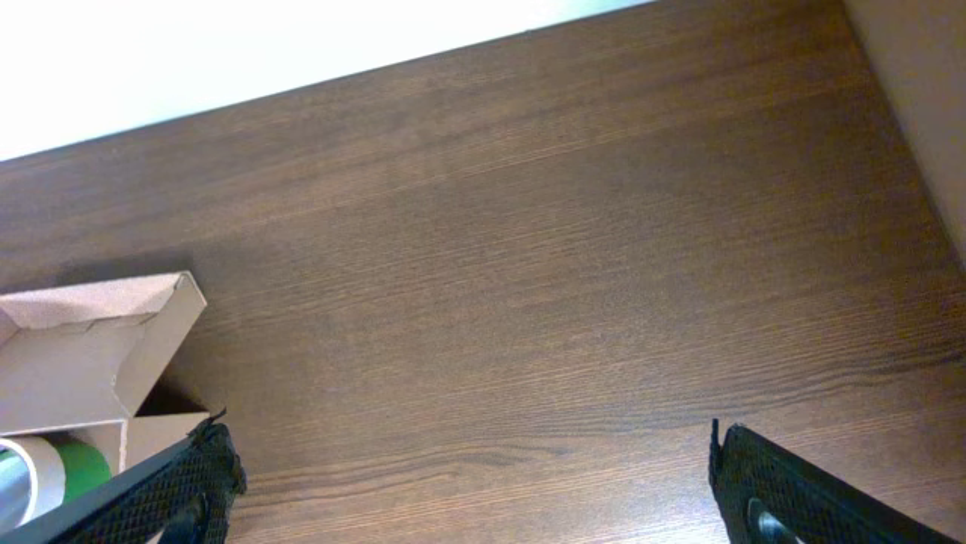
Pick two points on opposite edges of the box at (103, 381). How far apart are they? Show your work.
Physical size ~ 16.4 cm
Endpoints: (102, 282), (104, 456)
Apparent size = sqrt((104 - 102)**2 + (456 - 282)**2) = 174 px
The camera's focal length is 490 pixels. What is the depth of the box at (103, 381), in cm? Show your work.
Depth = focal length * physical size / apparent size = 490 * 16.4 / 174 = 46.2 cm
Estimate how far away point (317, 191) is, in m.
0.505
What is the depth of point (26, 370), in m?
0.423
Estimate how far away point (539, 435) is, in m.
0.431
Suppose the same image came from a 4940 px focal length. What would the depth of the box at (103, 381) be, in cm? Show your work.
Depth = focal length * physical size / apparent size = 4940 * 16.4 / 174 = 465.6 cm
